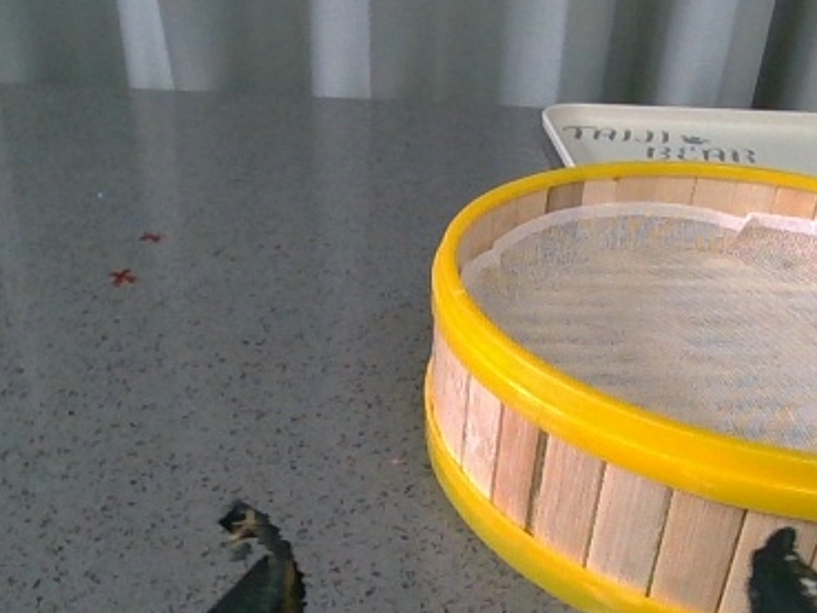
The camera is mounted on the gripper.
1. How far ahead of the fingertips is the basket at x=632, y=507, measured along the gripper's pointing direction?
4.0 inches
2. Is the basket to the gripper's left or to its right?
right
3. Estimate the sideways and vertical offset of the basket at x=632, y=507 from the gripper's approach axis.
right by 1.6 inches, down by 2.7 inches
